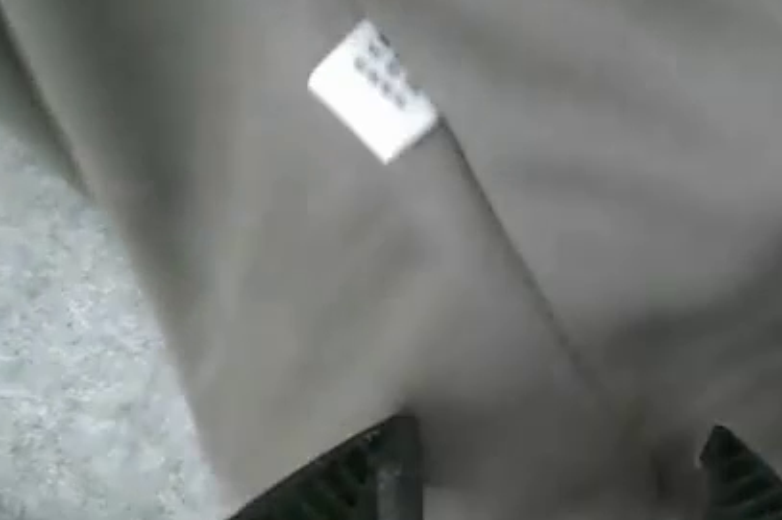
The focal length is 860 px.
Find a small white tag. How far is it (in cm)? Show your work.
Location: (369, 91)
Edges: (334, 50), (421, 137)
Span in pixels = √((421 - 334)² + (137 - 50)²) = 123 px
Actual span ≈ 2.0 cm
Distance from the camera = focal length × actual span / span in pixels = 860 × 2.0 / 123 = 14.0 cm
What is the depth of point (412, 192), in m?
0.151
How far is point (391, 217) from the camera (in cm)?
15.4
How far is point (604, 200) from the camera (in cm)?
14.5
